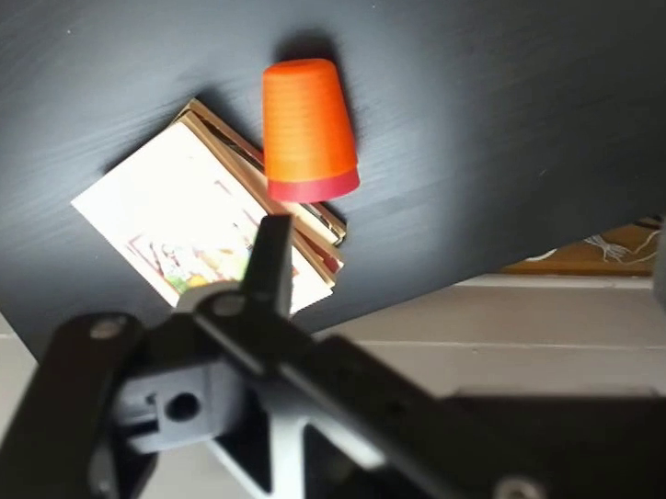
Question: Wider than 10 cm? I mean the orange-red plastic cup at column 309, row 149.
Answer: no

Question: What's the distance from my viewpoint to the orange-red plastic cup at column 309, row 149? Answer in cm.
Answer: around 50.8 cm

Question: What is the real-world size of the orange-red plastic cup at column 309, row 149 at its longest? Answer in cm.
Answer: around 10.9 cm

